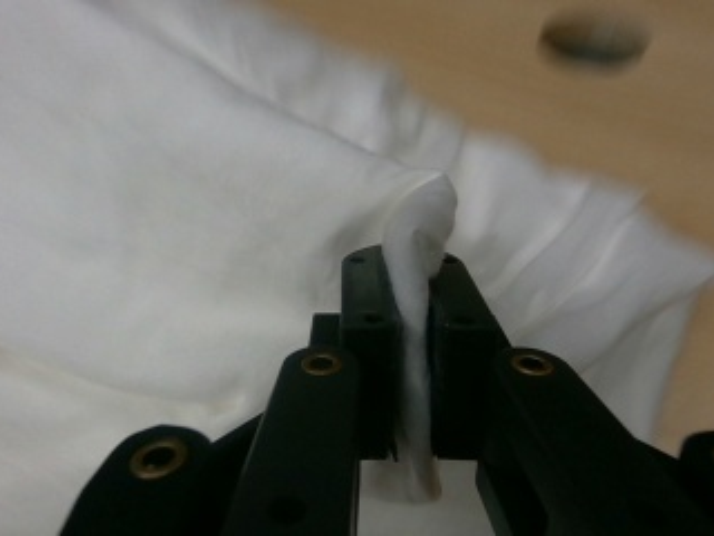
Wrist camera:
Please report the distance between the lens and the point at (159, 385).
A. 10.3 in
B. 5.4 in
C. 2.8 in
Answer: B. 5.4 in
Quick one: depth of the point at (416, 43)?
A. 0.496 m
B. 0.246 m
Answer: B. 0.246 m
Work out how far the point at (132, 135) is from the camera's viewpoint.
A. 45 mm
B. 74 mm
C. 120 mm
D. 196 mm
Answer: D. 196 mm
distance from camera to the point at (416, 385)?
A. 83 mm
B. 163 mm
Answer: A. 83 mm
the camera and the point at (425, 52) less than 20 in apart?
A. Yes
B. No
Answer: A. Yes
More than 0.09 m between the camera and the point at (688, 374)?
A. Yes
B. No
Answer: A. Yes
